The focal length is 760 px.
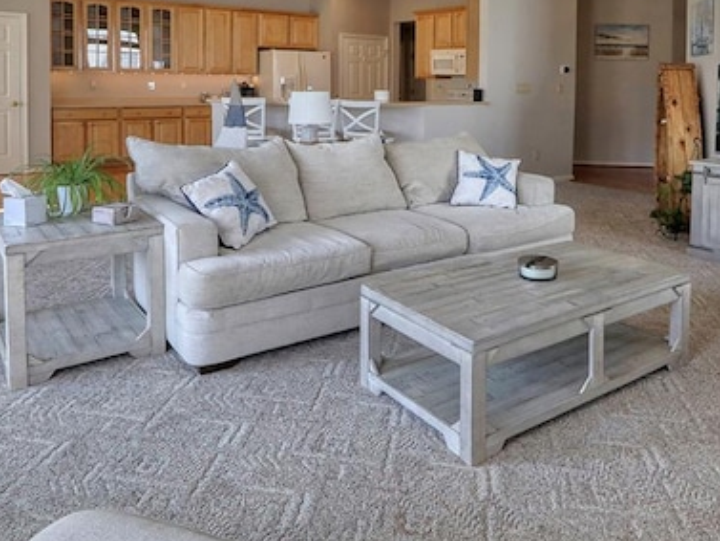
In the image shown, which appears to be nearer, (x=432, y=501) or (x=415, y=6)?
(x=432, y=501)

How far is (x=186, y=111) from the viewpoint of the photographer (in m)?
10.2

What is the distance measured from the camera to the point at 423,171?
458 cm

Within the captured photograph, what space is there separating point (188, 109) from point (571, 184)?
5112 mm

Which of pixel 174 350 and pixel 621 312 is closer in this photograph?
pixel 621 312

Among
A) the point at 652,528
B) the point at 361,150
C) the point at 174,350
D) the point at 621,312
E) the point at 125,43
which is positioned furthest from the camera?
the point at 125,43

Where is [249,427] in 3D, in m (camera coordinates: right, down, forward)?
(-0.39, 0.55, 2.75)

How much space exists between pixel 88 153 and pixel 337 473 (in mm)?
1956

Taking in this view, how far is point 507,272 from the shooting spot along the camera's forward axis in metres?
3.12

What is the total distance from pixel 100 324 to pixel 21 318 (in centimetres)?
55

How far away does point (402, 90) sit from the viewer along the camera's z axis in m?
12.0

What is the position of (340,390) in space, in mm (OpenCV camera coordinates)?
(-70, 476, 3039)

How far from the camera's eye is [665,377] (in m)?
3.07

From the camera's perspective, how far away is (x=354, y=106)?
7121 millimetres

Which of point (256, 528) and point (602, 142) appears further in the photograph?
point (602, 142)

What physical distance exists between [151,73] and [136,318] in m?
7.42

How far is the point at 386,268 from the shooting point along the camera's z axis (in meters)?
3.67

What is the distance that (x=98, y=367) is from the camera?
3.30 m

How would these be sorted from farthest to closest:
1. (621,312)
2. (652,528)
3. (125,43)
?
(125,43)
(621,312)
(652,528)

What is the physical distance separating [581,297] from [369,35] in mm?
9419

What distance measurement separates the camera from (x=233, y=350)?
3.23 meters

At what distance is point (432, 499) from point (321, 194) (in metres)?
2.21

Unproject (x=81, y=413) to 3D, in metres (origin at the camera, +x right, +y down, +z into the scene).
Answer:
(-1.00, 0.52, 2.88)
